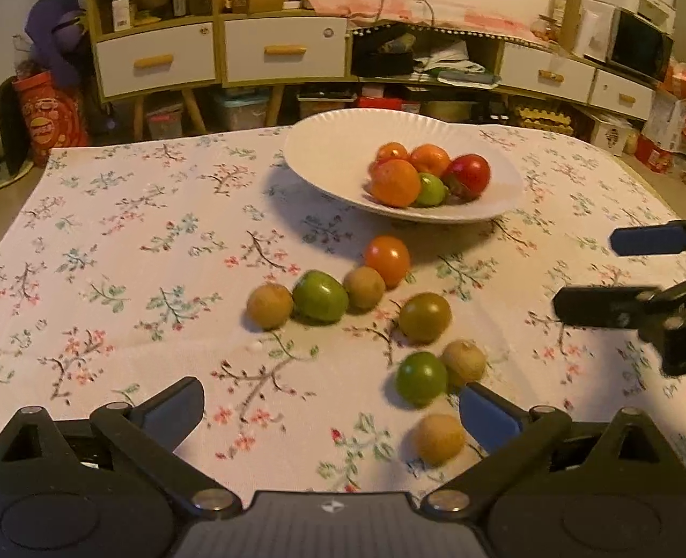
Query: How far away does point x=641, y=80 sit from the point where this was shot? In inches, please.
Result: I'd estimate 48.6 in.
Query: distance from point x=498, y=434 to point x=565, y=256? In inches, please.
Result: Straight line: 10.1 in.
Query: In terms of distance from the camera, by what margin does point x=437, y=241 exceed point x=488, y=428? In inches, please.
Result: About 7.8 in further away.
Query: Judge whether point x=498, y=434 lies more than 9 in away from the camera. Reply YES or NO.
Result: NO
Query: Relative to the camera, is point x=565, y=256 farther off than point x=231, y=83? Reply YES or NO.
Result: NO
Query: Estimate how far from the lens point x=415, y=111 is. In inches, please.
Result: Around 49.4 in.
